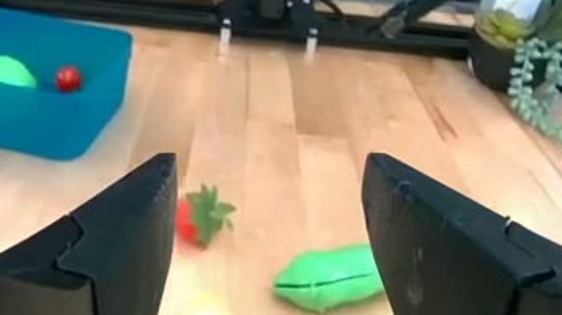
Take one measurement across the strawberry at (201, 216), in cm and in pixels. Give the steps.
Physical size ≈ 3.3 cm
Endpoints: (186, 196), (216, 234)
Apparent size = √((216 - 186)² + (234 - 196)²) = 48 px
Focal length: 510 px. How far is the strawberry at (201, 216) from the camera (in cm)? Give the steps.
Depth = focal length × physical size / apparent size = 510 × 3.3 / 48 = 35.1 cm
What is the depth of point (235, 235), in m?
0.353
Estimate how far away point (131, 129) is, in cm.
45.1
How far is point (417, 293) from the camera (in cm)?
8.1
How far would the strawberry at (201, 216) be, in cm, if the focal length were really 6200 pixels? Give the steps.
Depth = focal length × physical size / apparent size = 6200 × 3.3 / 48 = 426.2 cm
